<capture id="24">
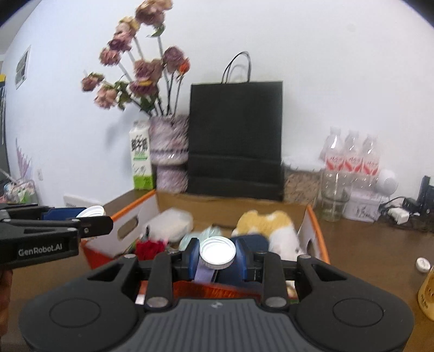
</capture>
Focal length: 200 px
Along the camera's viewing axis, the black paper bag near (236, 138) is 50.6 centimetres out.
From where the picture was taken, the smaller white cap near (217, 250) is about 13.5 centimetres away.
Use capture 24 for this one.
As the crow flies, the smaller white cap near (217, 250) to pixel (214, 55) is 63.4 centimetres.
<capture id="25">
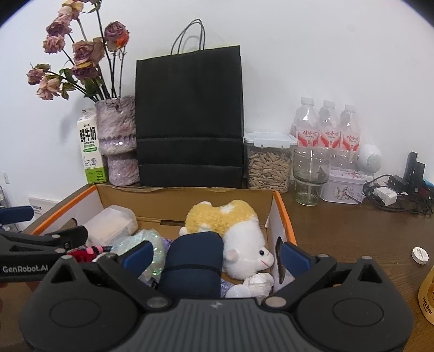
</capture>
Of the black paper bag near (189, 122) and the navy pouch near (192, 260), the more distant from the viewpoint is the black paper bag.
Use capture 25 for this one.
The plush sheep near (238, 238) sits 23.6 centimetres from the camera.
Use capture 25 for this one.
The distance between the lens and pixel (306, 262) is 9.5 centimetres.
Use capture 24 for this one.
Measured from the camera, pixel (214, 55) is 53.6 centimetres away.
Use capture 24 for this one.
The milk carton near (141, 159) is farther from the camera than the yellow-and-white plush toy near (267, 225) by 29.5 centimetres.
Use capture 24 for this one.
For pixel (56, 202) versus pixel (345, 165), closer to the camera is pixel (345, 165).
